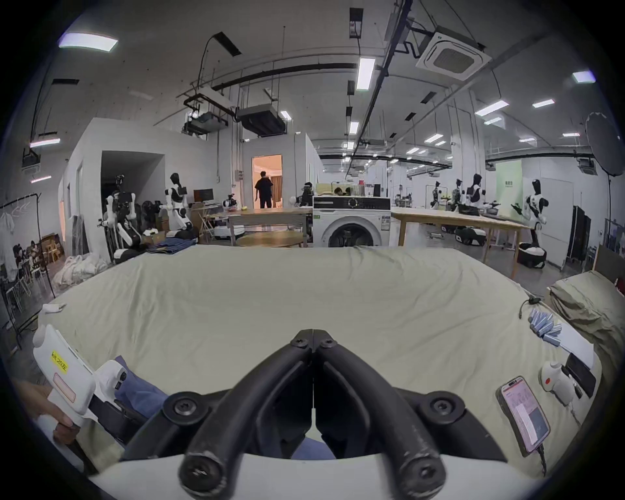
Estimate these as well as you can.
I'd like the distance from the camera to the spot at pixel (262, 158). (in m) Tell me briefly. Roughly 6.18 meters from the viewpoint.
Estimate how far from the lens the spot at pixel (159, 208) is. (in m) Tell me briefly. Somewhere near 3.26 meters.
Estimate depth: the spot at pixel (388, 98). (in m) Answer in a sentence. The camera is 5.44 meters from the spot at pixel (388, 98).
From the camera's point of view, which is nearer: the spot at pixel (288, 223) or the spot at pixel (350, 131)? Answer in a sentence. The spot at pixel (288, 223) is closest.
